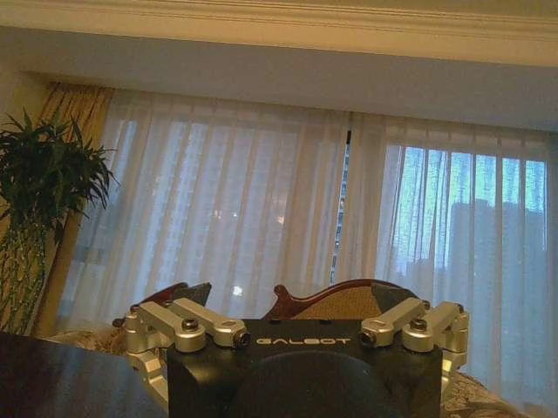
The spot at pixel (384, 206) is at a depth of 2.50 meters.
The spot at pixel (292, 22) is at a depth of 1.85 meters.
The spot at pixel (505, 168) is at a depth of 2.45 meters.
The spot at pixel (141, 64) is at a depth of 2.24 meters.
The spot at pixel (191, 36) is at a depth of 1.90 meters.
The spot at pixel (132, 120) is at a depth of 2.81 meters.
